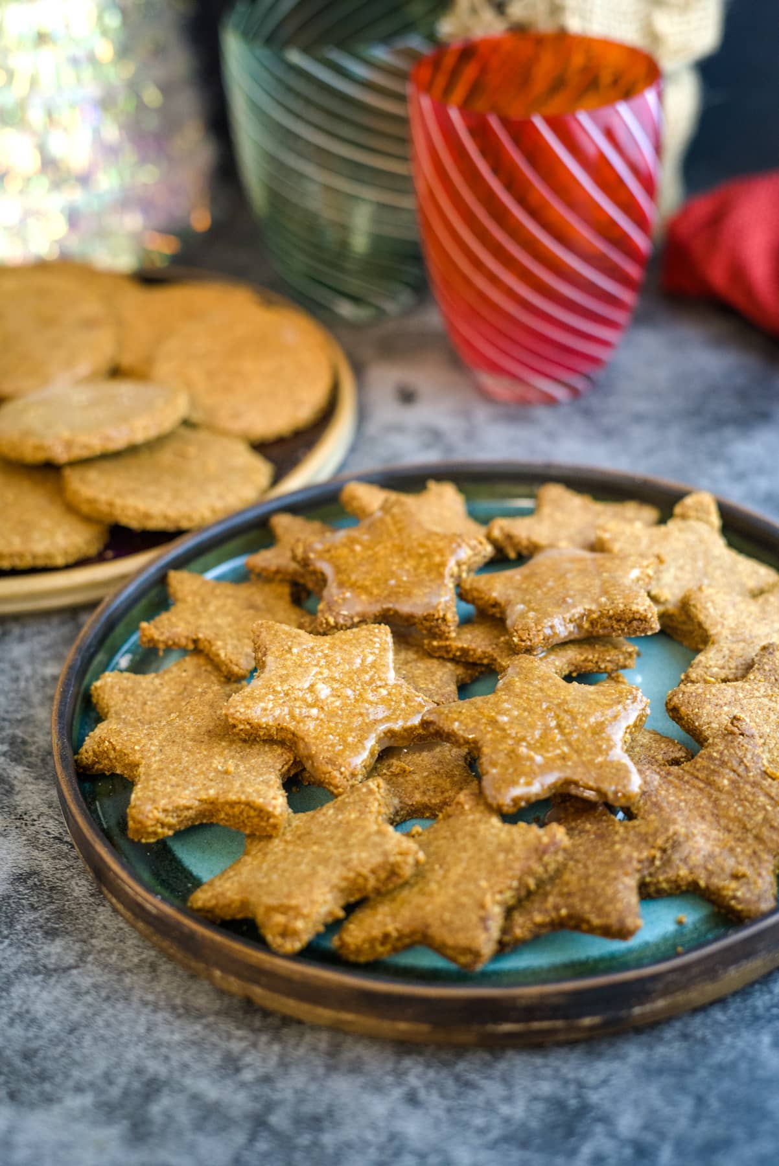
To grasp the red striped glass votive, the gripper must open about 74 millimeters.
At full length, the round cookie at pixel (169, 482) measures close to 61 millimeters.
Tip to tip, the red striped glass votive measures about 115 millimeters.
For the red striped glass votive versus the glazed star cookie at pixel (457, 889), closer to the camera is the glazed star cookie.
Looking through the camera, the round cookie at pixel (169, 482) is about 479 millimeters away.
